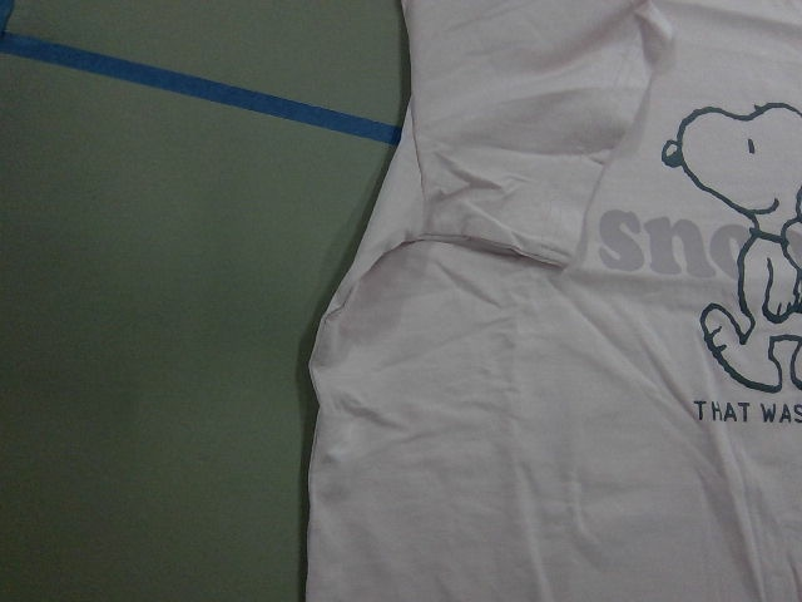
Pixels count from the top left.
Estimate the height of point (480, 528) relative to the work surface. It's 0.0 inches up.
